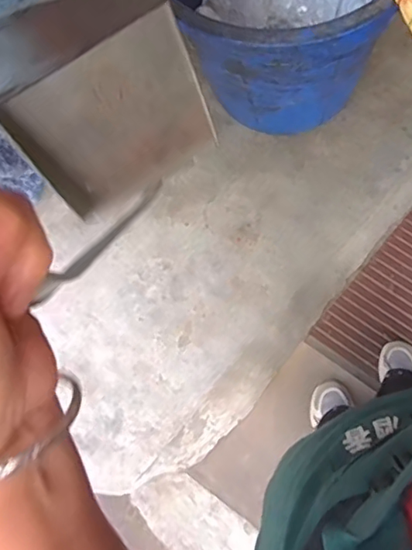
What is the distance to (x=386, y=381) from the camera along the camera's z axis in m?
1.17

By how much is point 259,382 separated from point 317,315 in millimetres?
202

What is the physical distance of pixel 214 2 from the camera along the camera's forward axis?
43.41 inches

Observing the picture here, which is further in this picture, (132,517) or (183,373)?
(132,517)

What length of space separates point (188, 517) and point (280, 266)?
1.970 ft

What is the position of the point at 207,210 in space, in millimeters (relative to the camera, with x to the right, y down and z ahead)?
(5, -158, 1296)

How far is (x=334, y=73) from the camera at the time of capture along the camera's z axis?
94.8cm

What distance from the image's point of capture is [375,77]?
1.22 meters

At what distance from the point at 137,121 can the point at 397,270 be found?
784 mm

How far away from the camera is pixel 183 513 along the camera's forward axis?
1325mm

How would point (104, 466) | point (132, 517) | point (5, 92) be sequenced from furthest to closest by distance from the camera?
point (132, 517) → point (104, 466) → point (5, 92)

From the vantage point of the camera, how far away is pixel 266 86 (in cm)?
97.0

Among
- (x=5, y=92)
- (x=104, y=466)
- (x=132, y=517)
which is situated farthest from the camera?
(x=132, y=517)

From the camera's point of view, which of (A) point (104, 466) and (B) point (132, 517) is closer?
(A) point (104, 466)

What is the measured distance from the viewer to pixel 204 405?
1.25 m

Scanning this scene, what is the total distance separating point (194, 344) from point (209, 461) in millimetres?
270

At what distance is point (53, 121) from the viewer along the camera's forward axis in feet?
2.44

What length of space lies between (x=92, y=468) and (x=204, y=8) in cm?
100.5

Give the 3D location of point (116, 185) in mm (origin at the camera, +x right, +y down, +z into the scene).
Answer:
(-130, -133, 785)

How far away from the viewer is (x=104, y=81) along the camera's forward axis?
2.365 feet

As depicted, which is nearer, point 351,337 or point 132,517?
point 351,337

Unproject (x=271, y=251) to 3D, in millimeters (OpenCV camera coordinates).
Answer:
(154, -56, 1251)

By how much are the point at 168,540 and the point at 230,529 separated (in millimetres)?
147
